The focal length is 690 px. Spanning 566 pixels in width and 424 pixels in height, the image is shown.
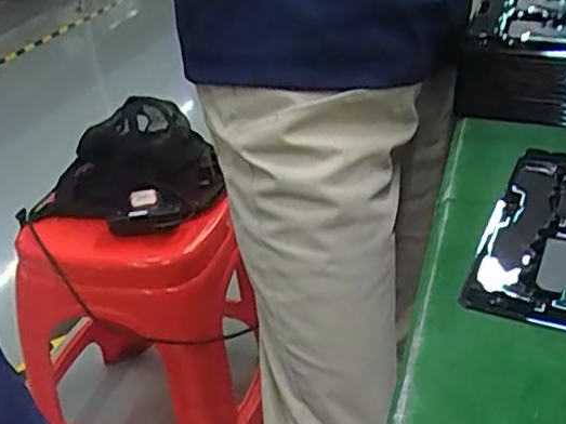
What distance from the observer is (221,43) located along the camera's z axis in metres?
0.642

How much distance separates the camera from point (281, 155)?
617mm

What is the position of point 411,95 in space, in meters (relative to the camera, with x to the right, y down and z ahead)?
(0.121, -0.110, 0.643)

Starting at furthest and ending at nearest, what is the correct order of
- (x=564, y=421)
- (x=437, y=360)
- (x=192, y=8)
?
1. (x=192, y=8)
2. (x=437, y=360)
3. (x=564, y=421)

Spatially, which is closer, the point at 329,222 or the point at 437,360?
the point at 437,360

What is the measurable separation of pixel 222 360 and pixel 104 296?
0.683 ft

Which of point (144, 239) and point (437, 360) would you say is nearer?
point (437, 360)

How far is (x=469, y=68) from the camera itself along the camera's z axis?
0.641m

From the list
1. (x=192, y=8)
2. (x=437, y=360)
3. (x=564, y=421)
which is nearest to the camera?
(x=564, y=421)

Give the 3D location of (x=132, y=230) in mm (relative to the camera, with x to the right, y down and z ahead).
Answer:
(-217, 27, 1000)

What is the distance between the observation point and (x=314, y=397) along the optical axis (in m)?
0.676

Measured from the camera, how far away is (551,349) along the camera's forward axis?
1.269 feet

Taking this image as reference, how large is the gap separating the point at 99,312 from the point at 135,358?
16.84 inches

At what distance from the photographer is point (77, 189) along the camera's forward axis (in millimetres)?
1054

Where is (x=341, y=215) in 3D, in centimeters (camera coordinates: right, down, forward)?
(5.3, 0.3, 62.7)

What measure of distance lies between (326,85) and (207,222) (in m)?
0.466

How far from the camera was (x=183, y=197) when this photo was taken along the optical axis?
1017 mm

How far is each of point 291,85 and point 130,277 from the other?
49.0 cm

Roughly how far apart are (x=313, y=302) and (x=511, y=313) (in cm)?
25.9

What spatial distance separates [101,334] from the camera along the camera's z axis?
137.9cm

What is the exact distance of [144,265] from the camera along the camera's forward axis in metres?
0.991

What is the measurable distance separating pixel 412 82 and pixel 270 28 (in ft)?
0.457

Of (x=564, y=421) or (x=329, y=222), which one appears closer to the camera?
(x=564, y=421)
